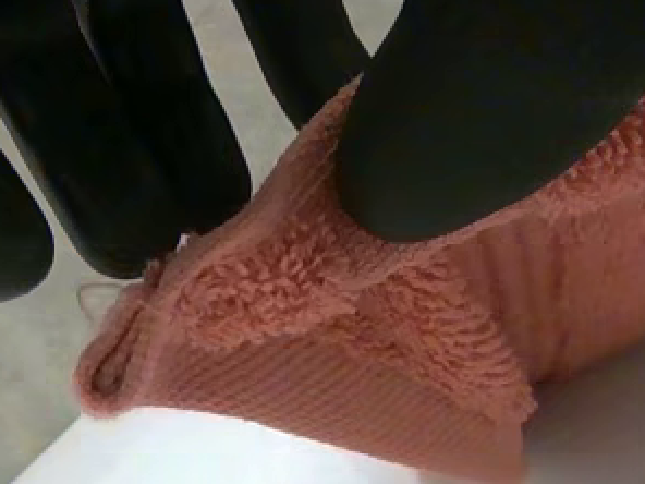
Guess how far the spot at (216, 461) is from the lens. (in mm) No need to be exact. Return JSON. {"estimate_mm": 381}
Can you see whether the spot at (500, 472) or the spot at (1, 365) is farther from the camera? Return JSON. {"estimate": "spot at (1, 365)"}
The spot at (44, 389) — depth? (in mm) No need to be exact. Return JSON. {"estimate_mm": 627}
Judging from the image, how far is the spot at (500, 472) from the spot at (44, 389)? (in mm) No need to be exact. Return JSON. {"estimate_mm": 485}
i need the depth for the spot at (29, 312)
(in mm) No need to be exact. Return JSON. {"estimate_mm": 616}
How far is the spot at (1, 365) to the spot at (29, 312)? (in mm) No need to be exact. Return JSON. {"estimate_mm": 46}
